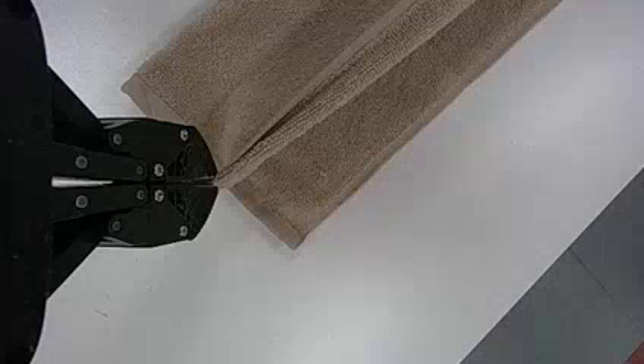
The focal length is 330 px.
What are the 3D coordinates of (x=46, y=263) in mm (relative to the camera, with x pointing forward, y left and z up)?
(119, 102, -30)

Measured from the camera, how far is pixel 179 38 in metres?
0.229

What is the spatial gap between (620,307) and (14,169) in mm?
1952

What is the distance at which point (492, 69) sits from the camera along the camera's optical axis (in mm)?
280

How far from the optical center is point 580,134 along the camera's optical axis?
303mm

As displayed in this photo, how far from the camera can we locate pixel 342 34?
0.234 metres

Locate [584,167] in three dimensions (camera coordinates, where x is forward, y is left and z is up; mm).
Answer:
(308, -243, 12)

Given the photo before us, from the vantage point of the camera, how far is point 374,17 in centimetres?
23.4

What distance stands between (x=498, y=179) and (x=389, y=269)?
5.00 inches

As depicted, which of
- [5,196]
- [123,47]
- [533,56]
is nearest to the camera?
[5,196]

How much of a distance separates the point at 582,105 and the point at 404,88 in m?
0.175

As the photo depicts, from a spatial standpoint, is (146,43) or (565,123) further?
(565,123)

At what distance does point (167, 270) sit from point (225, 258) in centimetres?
4.4

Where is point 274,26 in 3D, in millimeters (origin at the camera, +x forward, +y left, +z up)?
(235, 38, 110)

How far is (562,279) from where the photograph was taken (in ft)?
4.344

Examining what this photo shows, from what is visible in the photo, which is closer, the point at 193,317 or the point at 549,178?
the point at 193,317

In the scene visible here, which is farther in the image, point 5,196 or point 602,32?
point 602,32

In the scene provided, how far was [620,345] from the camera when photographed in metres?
1.427

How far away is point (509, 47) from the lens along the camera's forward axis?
0.918 ft

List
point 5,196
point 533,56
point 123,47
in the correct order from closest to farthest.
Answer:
1. point 5,196
2. point 123,47
3. point 533,56

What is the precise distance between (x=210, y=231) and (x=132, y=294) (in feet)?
0.248

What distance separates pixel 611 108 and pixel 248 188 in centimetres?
33.8

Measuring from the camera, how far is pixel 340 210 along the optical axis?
272 mm
